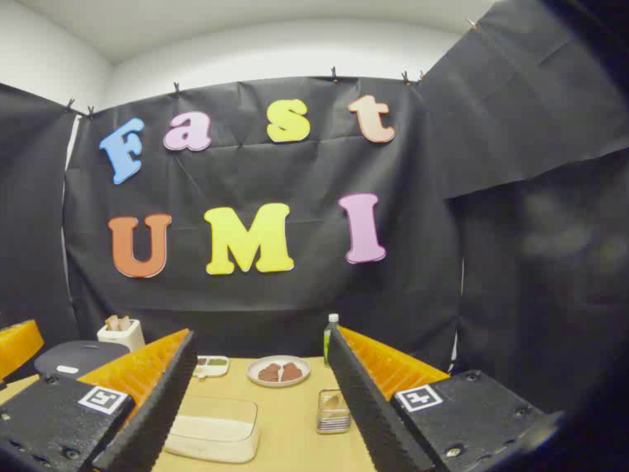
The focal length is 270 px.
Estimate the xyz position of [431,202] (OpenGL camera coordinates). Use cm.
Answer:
(53.1, 16.2, -108.4)

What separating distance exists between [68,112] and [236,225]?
107.1 centimetres

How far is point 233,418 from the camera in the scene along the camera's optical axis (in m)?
0.473

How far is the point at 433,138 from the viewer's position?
1.114 m

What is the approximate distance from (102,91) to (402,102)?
83.58 inches

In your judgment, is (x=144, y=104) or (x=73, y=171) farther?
(x=144, y=104)

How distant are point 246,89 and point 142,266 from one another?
3.425 feet

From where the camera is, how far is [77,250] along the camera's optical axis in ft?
2.702

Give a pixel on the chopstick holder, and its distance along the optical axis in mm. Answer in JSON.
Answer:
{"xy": [334, 412], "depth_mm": 427}

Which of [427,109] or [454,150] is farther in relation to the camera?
[427,109]

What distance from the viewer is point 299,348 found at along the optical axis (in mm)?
985

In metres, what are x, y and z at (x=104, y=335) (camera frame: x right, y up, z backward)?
(-0.632, -0.373, -0.572)

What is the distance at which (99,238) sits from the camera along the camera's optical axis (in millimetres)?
874

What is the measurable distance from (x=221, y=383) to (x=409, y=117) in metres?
1.462

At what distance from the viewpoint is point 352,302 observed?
3.370 ft

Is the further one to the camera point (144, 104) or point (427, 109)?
point (427, 109)

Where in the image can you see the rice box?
(216,429)

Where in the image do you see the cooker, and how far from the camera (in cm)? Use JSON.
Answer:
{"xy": [80, 355], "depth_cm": 35.6}

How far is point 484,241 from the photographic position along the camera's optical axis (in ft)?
2.978

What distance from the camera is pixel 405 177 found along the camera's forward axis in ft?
3.581
